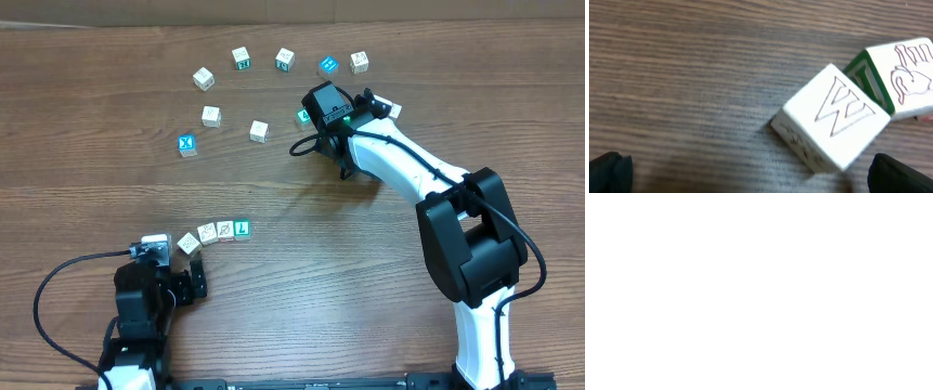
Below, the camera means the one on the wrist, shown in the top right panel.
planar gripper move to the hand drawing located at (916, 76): Right 71 mm / up 32 mm.
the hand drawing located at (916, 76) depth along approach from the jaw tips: 18 mm.
